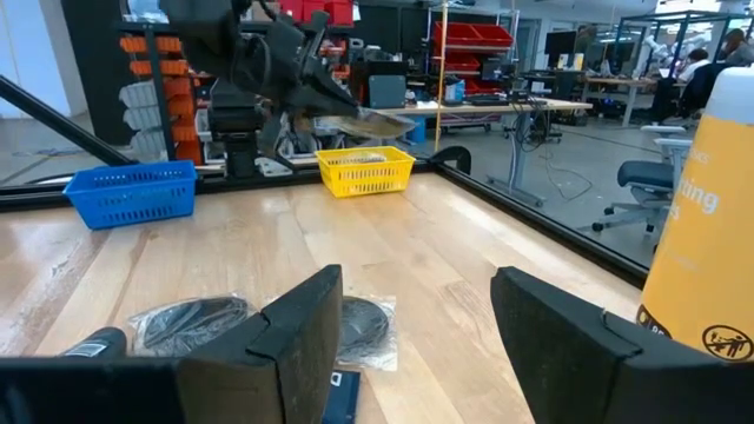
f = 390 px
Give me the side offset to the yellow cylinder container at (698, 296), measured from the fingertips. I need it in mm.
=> 194 to the right
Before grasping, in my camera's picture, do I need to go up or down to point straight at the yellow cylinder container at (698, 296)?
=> down
